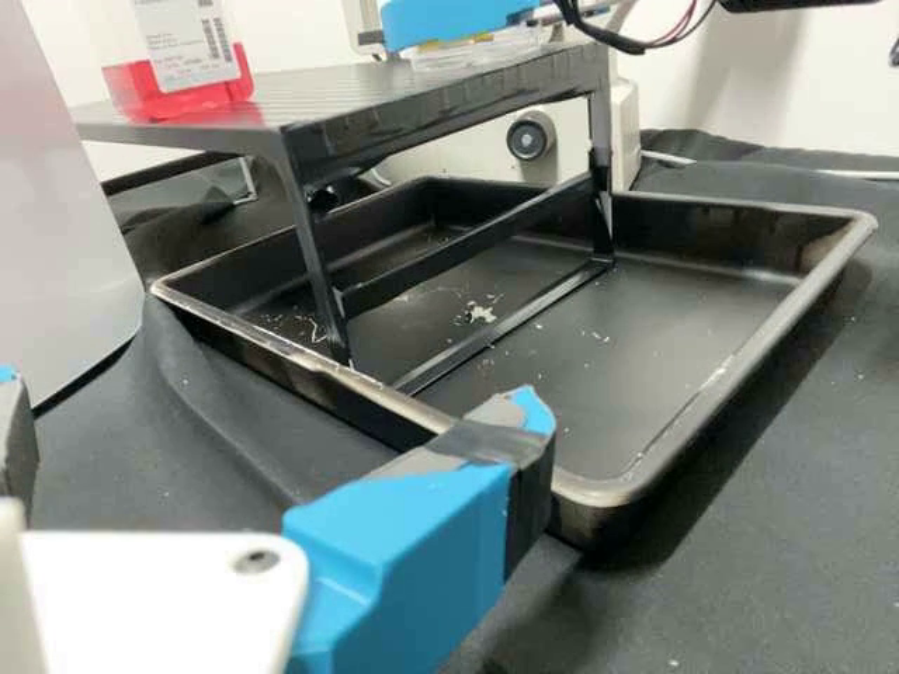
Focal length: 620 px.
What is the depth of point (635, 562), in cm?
23.1
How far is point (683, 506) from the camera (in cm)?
25.1
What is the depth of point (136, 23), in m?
0.352
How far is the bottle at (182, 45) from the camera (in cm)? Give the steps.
Real size ≈ 8.3 cm
Edge pixels: (102, 65), (233, 33)
Size in the image = √((233 - 102)² + (65 - 33)²) = 135 px
Distance = focal length × real size / size in the image = 620 × 8.3 / 135 = 38.1 cm
